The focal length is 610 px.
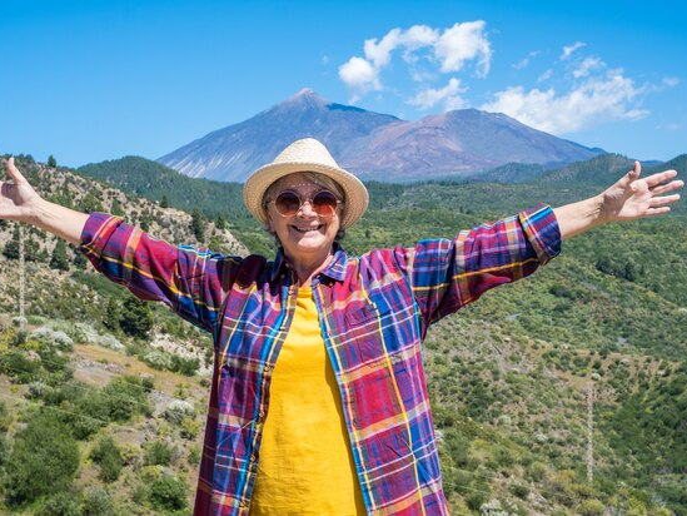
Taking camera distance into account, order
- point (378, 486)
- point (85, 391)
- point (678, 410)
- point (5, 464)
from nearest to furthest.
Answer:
point (378, 486), point (5, 464), point (85, 391), point (678, 410)

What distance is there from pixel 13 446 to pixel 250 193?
5.56 meters

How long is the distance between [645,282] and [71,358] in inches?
2258

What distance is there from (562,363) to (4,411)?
33189mm

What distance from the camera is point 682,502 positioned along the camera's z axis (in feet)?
69.8

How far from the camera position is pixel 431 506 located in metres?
1.86

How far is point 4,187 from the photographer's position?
2.21 meters

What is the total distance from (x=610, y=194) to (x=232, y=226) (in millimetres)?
73979

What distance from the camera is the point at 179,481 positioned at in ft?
21.7

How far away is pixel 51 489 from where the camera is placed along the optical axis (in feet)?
19.1

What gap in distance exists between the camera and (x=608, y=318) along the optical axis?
1925 inches

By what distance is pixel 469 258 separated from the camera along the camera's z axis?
1.97 m

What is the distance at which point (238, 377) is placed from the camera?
6.21 feet

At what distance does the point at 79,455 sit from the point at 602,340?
141 ft

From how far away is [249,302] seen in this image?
1983 millimetres

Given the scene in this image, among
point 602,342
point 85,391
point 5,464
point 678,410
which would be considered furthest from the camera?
point 602,342

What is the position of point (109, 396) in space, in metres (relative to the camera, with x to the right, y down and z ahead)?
(-3.18, 1.88, 8.23)

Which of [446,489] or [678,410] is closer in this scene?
[446,489]

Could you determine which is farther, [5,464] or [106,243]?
[5,464]

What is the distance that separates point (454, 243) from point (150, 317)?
2368cm

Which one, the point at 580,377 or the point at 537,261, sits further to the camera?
the point at 580,377

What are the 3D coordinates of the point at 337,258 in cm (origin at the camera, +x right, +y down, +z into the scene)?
(-2, 0, 205)

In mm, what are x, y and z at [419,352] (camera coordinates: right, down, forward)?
(247, 307, 1998)
